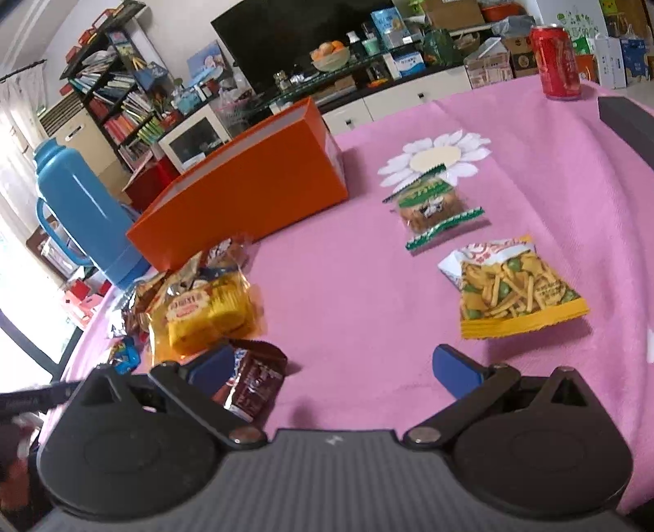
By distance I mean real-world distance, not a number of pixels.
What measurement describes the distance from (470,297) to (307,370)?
0.365ft

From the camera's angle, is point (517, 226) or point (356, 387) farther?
point (517, 226)

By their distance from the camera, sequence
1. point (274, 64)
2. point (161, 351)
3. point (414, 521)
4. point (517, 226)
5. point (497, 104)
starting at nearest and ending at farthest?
point (414, 521) < point (517, 226) < point (161, 351) < point (497, 104) < point (274, 64)

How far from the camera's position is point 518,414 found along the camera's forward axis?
0.055m

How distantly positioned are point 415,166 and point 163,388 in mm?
318

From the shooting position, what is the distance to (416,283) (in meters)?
0.200

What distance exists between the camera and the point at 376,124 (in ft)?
1.577

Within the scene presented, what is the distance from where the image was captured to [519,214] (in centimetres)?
19.6

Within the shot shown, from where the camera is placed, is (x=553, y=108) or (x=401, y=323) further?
(x=553, y=108)

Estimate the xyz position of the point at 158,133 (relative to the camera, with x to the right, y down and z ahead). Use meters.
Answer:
(-1.295, -1.002, 1.752)

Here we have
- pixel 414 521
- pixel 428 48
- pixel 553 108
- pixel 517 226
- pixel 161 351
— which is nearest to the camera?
pixel 414 521

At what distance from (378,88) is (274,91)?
0.608 metres

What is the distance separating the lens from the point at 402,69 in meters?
1.273

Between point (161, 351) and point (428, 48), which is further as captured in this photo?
point (428, 48)

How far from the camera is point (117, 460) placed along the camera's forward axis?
1.48 inches

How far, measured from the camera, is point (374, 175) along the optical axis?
1.123 feet

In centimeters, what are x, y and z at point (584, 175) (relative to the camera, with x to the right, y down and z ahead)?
(21.0, -8.3, 18.5)

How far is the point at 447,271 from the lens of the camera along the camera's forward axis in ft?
0.602

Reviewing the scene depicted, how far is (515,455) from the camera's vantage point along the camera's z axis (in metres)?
0.043

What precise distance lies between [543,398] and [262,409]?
167mm

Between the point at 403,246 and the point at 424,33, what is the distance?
1668mm

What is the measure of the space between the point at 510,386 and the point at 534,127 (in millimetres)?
336

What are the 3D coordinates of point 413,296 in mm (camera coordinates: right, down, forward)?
(49, 15, 193)
